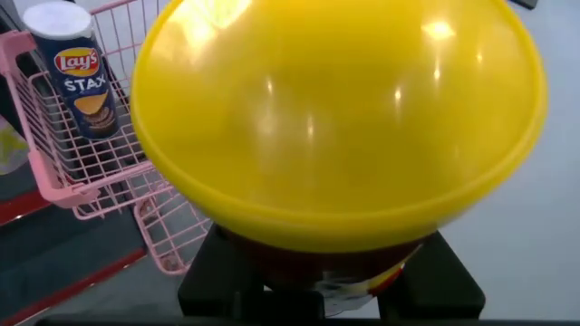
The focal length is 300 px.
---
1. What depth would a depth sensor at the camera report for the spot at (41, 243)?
Approx. 85.8 cm
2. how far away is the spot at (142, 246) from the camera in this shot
Approx. 90.1 cm
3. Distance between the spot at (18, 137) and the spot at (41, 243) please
Approx. 47.6 cm
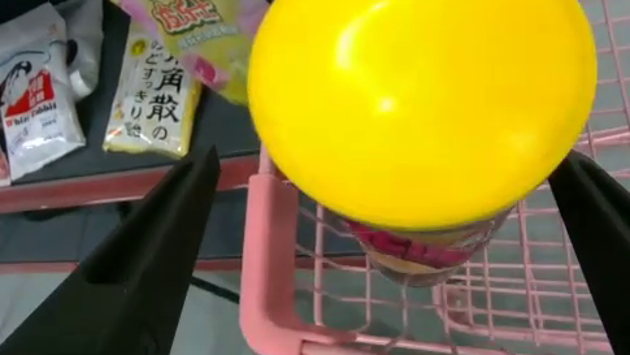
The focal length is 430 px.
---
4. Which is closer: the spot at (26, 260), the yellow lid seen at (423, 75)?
The yellow lid seen at (423, 75)
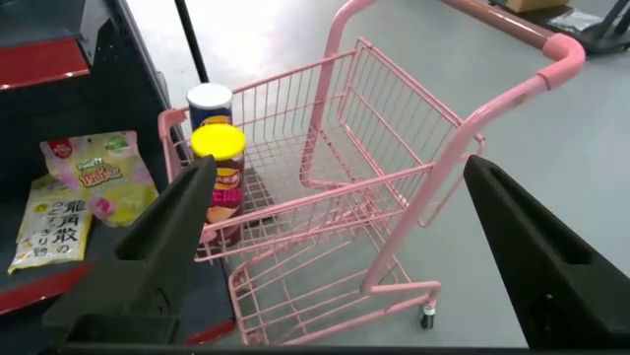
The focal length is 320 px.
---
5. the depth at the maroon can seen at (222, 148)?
Approx. 40.7 cm
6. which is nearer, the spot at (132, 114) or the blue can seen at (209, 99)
The blue can seen at (209, 99)
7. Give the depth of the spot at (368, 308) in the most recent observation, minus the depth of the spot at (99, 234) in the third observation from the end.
16.0 cm
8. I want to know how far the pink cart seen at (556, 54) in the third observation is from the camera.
Approx. 44.5 cm
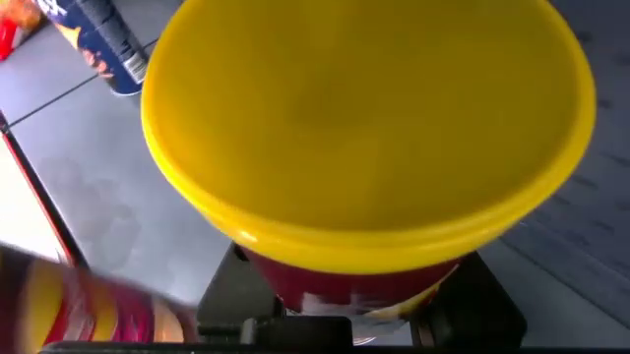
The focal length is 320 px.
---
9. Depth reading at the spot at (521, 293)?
Approx. 25.3 cm
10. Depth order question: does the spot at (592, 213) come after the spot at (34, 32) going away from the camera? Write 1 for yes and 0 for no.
0
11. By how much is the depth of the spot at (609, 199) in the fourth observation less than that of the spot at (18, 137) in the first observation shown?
35.1 cm
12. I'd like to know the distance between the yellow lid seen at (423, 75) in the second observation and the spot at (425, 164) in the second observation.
Approx. 1.6 cm
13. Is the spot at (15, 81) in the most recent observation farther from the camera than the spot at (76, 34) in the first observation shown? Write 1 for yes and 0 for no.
1
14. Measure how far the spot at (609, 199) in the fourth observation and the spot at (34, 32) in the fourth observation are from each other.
Approx. 75.2 cm
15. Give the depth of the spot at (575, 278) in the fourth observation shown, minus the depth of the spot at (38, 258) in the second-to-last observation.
-39.1 cm
